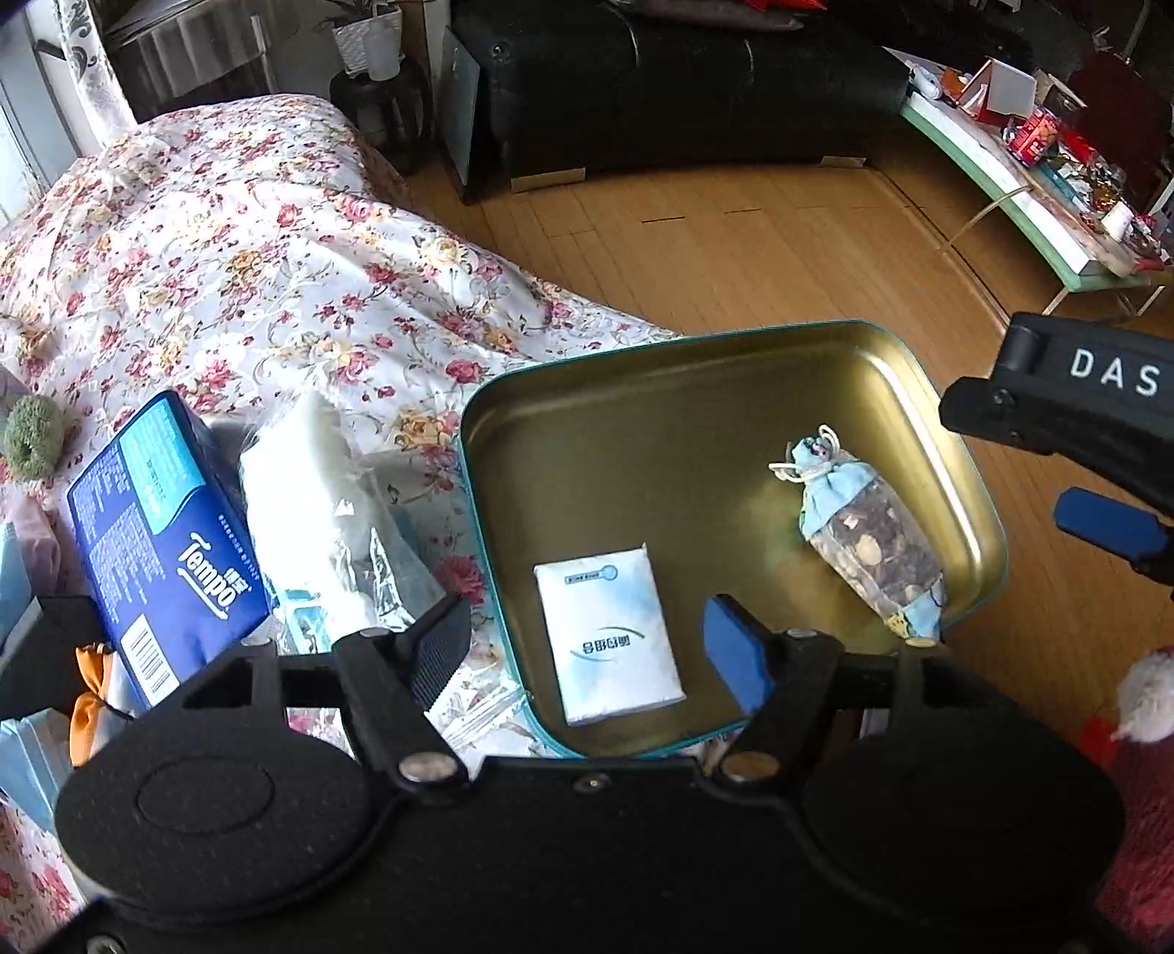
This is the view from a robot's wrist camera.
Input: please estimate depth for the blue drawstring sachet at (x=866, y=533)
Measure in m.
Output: approximately 0.257 m
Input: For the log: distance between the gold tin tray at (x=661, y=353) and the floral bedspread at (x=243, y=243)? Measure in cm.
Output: approximately 36.5 cm
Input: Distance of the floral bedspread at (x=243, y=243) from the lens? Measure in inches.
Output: approximately 14.5 in
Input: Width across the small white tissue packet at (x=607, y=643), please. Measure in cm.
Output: approximately 5.3 cm
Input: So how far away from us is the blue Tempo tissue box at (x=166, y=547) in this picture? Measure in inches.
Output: approximately 7.7 in
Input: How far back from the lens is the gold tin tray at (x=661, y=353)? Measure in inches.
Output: approximately 12.7 in
